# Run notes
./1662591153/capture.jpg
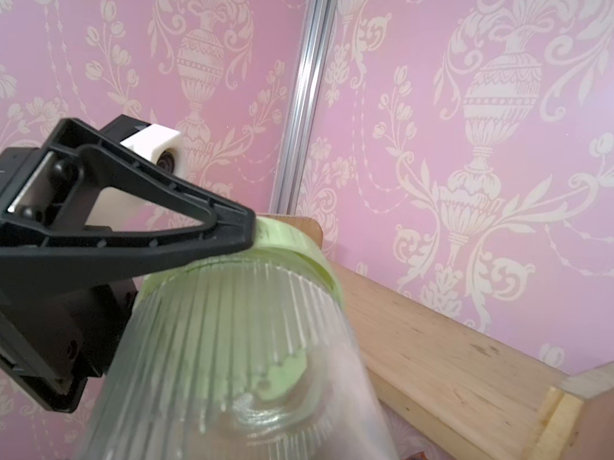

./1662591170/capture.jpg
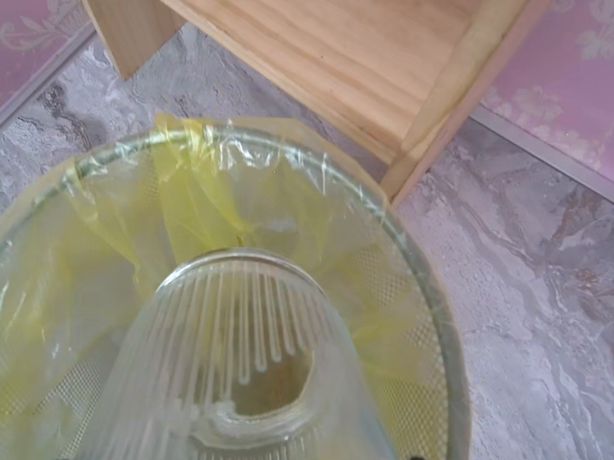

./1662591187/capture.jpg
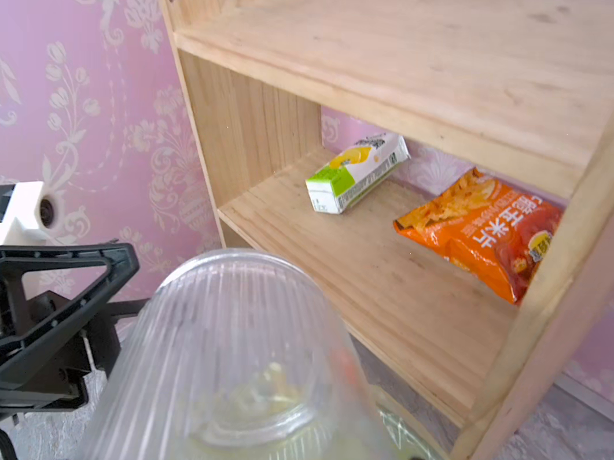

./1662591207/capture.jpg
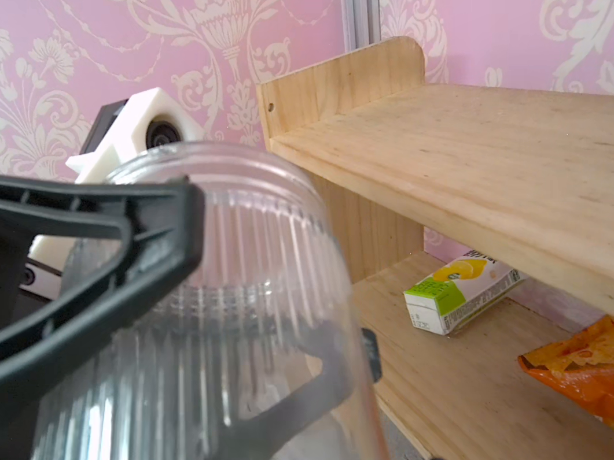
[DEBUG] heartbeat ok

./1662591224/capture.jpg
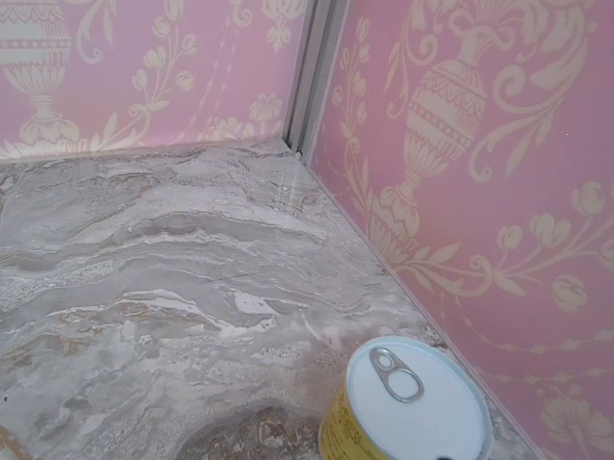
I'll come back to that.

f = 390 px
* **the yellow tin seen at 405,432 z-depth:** 20 cm
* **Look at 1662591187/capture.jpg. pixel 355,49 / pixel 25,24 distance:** 41 cm
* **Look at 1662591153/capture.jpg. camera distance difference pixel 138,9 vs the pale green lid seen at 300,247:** 40 cm
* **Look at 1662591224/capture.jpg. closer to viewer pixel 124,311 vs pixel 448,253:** pixel 124,311
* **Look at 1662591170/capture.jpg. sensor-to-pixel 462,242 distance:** 49 cm
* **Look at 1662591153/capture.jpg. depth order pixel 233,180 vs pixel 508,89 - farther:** pixel 233,180
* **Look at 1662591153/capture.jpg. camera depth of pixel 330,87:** 72 cm
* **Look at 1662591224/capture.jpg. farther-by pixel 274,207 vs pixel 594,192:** 13 cm
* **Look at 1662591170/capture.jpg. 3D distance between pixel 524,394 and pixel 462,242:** 16 cm
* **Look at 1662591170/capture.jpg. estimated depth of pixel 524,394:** 44 cm
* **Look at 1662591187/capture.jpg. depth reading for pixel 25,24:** 43 cm
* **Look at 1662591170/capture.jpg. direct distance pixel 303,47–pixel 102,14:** 30 cm
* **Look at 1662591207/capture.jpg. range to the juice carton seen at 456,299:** 44 cm
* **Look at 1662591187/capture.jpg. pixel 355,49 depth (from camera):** 31 cm
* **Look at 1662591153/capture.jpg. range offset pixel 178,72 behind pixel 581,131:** 12 cm
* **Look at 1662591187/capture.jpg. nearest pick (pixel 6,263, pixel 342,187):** pixel 6,263
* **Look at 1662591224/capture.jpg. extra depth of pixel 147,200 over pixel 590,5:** 9 cm
